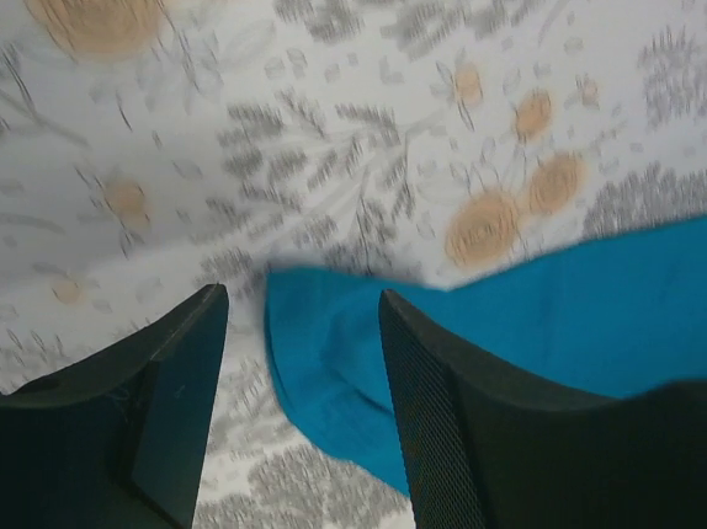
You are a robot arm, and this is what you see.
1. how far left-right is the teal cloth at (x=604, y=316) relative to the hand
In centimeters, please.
17.3 centimeters right.
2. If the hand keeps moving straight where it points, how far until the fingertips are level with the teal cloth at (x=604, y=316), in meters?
0.060 meters.
